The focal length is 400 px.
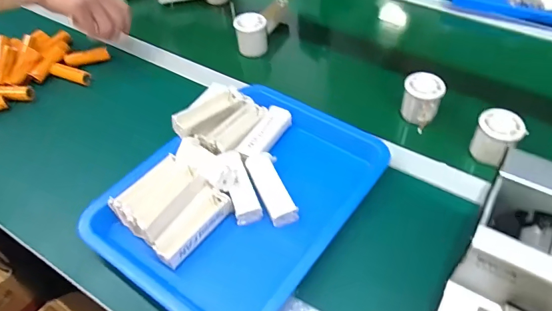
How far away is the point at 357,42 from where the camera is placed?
3.938ft

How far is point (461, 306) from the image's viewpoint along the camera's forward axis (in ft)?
1.093

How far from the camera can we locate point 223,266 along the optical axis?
0.475 meters

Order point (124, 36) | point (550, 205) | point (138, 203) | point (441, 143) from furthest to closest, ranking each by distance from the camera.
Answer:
point (124, 36)
point (441, 143)
point (138, 203)
point (550, 205)

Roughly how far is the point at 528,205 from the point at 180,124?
424 millimetres

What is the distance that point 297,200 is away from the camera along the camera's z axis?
1.689ft

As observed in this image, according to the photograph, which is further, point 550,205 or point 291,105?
point 291,105

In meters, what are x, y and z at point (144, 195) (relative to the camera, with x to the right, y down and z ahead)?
(-0.154, 0.048, 0.477)

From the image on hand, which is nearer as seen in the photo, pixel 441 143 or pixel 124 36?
pixel 441 143

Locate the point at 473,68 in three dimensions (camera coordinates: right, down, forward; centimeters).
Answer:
(55.1, -24.2, 108.4)

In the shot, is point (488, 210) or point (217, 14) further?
point (217, 14)

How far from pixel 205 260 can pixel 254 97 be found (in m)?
0.260

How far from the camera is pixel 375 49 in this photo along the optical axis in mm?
1209

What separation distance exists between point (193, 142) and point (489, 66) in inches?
34.28

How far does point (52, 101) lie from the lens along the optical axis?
71.4 centimetres

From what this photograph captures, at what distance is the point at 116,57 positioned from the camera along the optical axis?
76.3cm

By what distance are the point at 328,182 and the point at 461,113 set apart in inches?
9.34

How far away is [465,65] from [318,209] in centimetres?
83.9

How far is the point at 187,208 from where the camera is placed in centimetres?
48.4

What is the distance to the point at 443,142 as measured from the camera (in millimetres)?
593

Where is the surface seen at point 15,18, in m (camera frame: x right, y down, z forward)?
(-0.492, -0.257, 0.806)

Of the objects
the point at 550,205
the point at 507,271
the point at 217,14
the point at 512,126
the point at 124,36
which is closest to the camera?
the point at 507,271

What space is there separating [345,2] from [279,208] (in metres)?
0.833
